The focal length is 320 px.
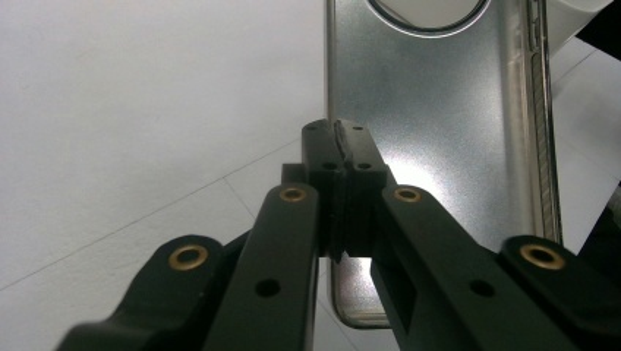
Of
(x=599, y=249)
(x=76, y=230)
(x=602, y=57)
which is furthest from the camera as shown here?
(x=602, y=57)

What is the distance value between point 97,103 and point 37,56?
70 mm

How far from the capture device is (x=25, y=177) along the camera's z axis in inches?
7.56

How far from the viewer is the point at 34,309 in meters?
0.156

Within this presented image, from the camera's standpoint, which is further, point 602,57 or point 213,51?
point 602,57

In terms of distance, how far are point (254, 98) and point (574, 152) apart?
0.316 meters

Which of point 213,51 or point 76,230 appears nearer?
point 76,230

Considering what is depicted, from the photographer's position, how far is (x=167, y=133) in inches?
9.10

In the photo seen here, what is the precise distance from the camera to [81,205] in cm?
18.9

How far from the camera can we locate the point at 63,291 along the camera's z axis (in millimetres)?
162

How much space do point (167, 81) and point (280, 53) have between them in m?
0.110

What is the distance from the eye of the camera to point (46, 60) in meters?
0.247

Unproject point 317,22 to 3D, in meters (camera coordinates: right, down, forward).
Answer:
(0.007, -0.172, 0.356)

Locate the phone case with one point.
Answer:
(440, 146)

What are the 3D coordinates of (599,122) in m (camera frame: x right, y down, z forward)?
(0.324, -0.060, 0.353)

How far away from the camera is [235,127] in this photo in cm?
24.7

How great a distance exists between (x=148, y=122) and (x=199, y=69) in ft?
0.234

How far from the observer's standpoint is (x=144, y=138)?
225mm
